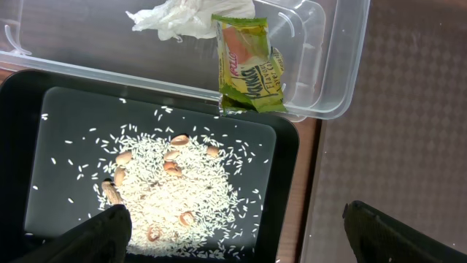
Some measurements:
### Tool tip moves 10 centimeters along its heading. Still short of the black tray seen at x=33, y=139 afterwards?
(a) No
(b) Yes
(b)

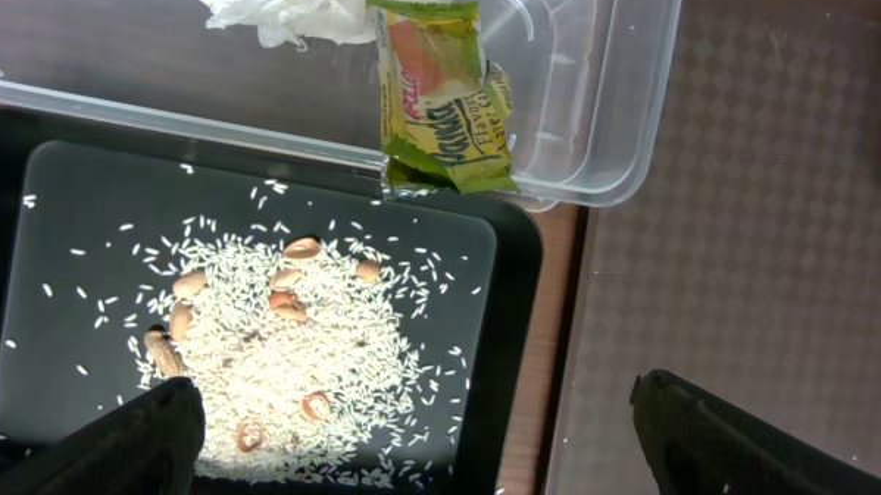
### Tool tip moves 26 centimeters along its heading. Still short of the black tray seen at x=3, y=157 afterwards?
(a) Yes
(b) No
(b)

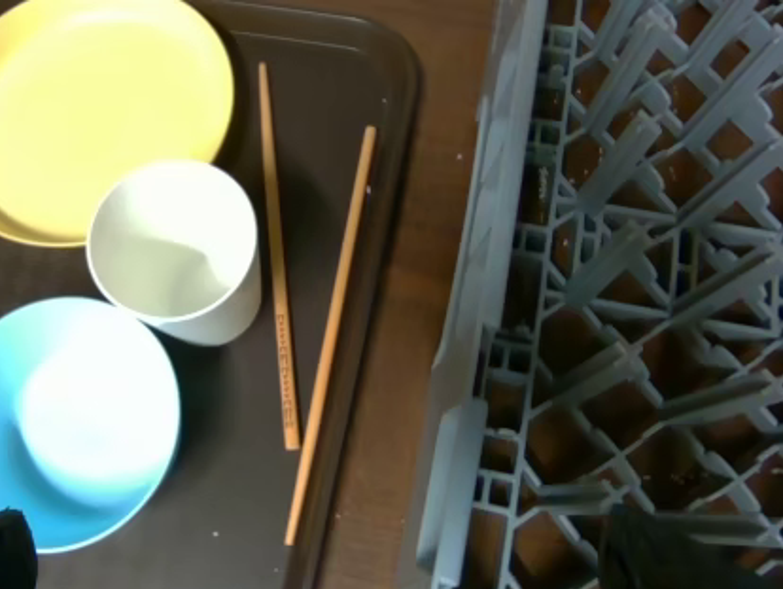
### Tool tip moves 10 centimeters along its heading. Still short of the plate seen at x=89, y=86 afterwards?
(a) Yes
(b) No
(a)

